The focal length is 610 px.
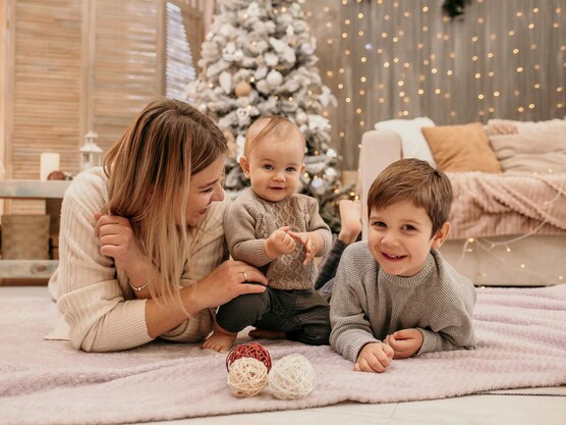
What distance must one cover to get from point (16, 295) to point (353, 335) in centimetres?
198

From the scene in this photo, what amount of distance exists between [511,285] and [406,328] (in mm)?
1957

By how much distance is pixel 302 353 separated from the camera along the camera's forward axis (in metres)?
1.49

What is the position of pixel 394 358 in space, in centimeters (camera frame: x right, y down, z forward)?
(26, 34, 145)

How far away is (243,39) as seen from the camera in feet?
13.1

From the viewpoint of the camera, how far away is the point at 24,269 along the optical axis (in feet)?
10.3

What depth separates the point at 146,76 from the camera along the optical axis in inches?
187

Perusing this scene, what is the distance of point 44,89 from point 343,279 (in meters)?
3.81

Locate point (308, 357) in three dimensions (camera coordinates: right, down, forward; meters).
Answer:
(0.06, 0.34, 1.46)

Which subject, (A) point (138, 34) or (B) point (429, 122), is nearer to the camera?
(B) point (429, 122)

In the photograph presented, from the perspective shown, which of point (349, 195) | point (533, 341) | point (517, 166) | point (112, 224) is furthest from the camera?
point (349, 195)

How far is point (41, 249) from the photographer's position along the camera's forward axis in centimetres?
326

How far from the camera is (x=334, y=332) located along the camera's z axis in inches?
59.5

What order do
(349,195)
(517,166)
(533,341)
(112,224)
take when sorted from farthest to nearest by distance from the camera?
1. (349,195)
2. (517,166)
3. (533,341)
4. (112,224)

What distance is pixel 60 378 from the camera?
1.18 metres

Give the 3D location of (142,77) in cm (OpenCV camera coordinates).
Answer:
(-109, -104, 474)

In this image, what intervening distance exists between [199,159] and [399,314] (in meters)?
0.60

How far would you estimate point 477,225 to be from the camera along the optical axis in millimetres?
2909

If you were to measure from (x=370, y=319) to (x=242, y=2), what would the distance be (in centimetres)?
311

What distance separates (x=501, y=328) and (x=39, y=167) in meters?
3.77

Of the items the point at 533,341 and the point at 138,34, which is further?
the point at 138,34

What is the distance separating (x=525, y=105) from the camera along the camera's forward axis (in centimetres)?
471
